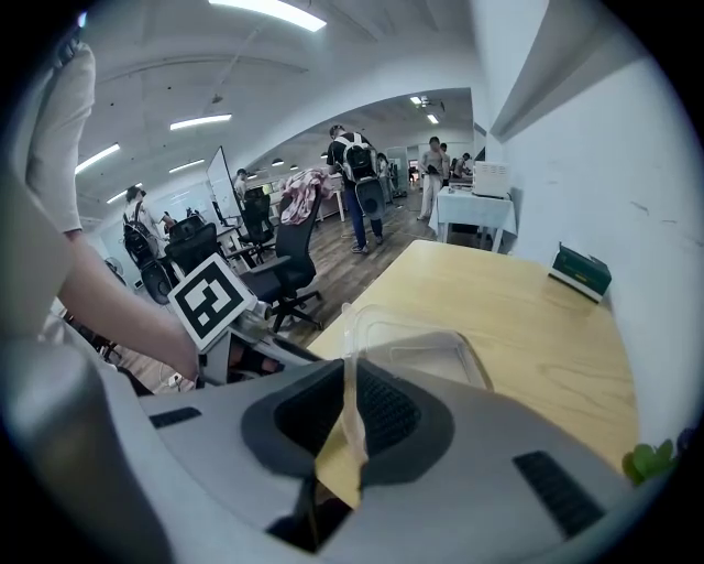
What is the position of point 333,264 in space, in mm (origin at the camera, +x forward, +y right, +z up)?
(2103, -224, 198)

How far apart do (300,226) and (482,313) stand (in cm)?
111.7

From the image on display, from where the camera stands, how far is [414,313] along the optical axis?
11.54 inches

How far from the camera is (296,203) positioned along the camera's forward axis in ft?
3.46

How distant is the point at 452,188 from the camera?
1387mm

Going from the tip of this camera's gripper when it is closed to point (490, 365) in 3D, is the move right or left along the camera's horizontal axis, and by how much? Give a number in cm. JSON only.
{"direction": "right", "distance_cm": 20.3}

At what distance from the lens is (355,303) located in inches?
13.63

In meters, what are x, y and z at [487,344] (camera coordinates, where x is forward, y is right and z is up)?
(0.206, 0.211, -0.099)

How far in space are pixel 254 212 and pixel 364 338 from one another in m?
2.56

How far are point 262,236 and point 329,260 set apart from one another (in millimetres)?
1205

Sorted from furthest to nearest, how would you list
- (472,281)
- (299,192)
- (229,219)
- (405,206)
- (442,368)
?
(405,206), (229,219), (299,192), (472,281), (442,368)

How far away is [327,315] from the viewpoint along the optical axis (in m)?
1.36

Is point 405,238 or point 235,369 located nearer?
point 235,369

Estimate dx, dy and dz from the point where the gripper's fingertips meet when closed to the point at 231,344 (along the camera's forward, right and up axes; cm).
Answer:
(1.5, -9.8, -0.3)

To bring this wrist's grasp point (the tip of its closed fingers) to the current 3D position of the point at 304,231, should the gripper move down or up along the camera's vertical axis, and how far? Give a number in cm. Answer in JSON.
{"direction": "up", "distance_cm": 38.2}

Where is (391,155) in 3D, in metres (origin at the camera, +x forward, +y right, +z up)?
(4.504, 1.261, 3.969)

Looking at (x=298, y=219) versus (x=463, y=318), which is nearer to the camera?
(x=463, y=318)

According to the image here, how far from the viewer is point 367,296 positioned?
35.5 cm

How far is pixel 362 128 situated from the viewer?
4176 mm

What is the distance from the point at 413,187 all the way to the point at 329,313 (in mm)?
5665

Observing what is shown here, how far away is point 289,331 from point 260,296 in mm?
502

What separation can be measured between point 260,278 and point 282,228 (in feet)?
1.42

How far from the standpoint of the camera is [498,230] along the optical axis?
105.5cm

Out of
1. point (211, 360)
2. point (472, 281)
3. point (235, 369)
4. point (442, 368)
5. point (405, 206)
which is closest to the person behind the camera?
point (211, 360)

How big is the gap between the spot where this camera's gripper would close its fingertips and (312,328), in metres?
1.23

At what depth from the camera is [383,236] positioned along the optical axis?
2.65 metres
